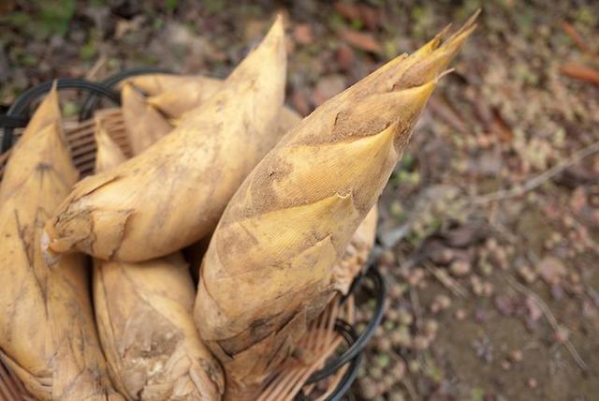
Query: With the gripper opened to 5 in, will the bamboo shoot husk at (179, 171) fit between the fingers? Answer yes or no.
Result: Yes.
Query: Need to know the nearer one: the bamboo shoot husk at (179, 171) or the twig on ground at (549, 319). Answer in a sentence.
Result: I'd say the bamboo shoot husk.
